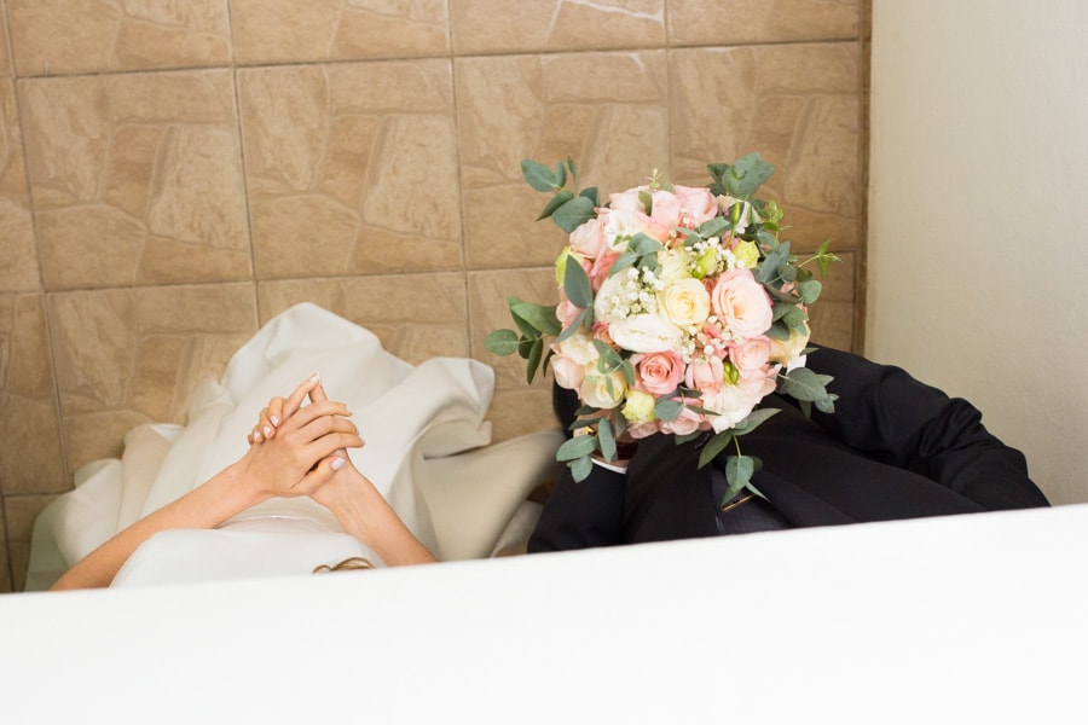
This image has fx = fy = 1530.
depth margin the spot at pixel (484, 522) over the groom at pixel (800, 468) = 0.4 meters
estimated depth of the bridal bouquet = 1.6 meters
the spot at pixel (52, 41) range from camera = 2.4 meters
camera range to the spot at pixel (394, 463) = 2.2 meters
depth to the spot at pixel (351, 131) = 2.4 meters
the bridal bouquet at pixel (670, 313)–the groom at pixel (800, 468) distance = 0.4 meters
